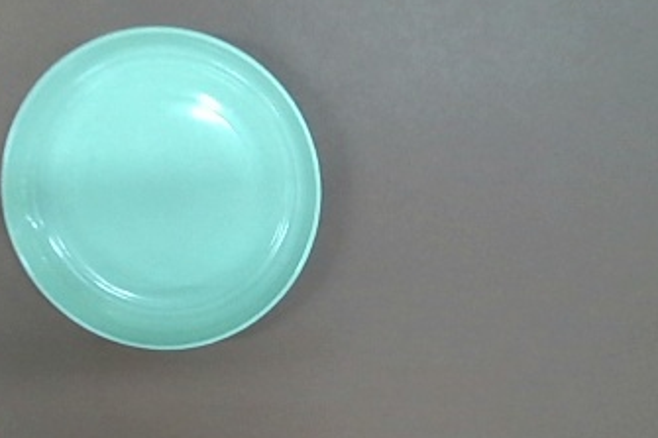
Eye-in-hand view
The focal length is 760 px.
The real width of the mint green plate at (162,187) is roughly 19.8 centimeters.
The range from the camera to the mint green plate at (162,187) is 48.9 centimeters.
